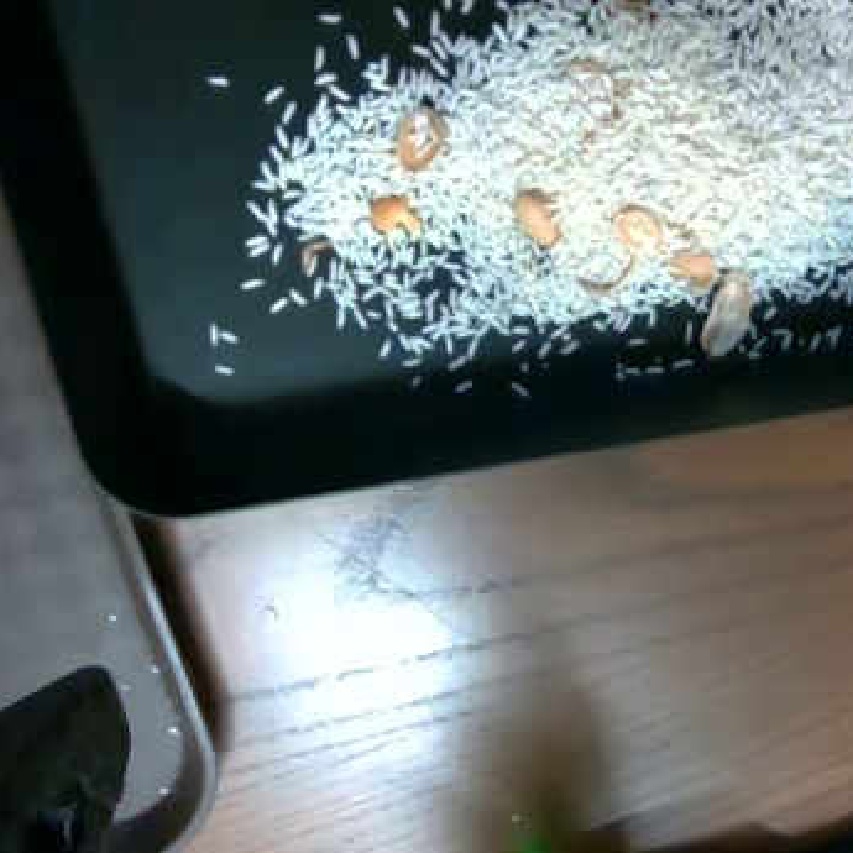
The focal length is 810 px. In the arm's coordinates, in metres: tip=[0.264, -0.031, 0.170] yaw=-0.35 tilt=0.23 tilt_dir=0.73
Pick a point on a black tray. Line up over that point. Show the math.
Black tray: at (129, 147)
Where the gripper would land: (448, 426)
Gap right in the picture ≈ -0.095 m
Gap up in the picture ≈ 0.087 m
Picture right, in the arm's axes = (cos(yaw), sin(yaw)) = (cos(-0.35), sin(-0.35)) = (0.939, -0.343)
Picture up, in the arm's axes = (-sin(yaw), cos(yaw)) = (0.343, 0.939)
Move = gap right × picture right + gap up × picture up = -0.095 × (0.939, -0.343) + 0.087 × (0.343, 0.939) = (-0.059, 0.114) m
Goal = tip + move = (0.264, -0.031) + (-0.059, 0.114) = (0.205, 0.083) m
Length of the move = √((-0.059)² + 0.114²) = 0.128 m
Lined up to begin with (within 0.02 m)? 0.128 ≥ 0.02, so no
